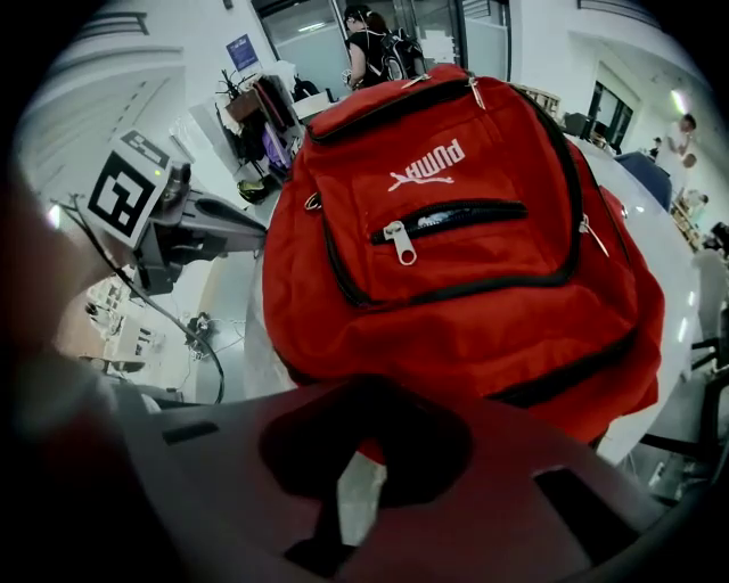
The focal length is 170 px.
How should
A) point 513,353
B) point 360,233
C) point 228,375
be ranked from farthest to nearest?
point 228,375, point 360,233, point 513,353

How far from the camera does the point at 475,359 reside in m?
0.080

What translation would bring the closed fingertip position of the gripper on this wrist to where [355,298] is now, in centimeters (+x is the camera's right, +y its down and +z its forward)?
(-0.3, -4.7, 0.4)

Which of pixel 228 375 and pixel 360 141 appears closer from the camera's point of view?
pixel 360 141

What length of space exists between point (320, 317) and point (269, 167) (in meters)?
2.543

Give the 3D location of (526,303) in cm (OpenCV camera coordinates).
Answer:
(9.5, 0.8, 8.4)

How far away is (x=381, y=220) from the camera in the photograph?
0.452 feet

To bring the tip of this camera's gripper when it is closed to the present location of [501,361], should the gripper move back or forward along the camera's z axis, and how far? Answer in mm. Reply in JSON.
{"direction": "back", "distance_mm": 30}

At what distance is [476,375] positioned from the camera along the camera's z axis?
0.078m

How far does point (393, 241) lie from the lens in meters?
0.131

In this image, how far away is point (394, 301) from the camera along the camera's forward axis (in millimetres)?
107

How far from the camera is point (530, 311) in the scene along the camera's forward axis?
0.270ft

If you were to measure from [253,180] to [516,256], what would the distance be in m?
2.960

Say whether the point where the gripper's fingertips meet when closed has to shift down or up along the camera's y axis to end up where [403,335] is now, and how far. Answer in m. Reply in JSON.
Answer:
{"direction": "up", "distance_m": 0.029}

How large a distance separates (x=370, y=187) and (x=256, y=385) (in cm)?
21.3

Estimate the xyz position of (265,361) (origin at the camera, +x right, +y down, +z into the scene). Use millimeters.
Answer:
(-94, 64, 133)

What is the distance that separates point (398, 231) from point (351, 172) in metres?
0.105

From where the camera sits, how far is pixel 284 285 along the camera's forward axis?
13.5 centimetres

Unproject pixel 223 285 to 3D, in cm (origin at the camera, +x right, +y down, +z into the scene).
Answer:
(-145.7, -5.1, 139.9)

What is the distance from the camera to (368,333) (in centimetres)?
9.2

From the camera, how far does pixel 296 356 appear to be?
0.343ft

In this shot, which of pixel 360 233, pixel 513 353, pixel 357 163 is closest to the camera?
pixel 513 353

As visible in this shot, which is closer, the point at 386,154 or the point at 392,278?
the point at 392,278

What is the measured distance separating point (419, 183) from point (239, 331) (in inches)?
57.14

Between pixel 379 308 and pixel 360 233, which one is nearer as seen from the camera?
pixel 379 308

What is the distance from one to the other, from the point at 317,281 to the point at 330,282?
0.50 inches

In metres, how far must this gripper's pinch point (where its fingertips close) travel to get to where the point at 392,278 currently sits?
0.066
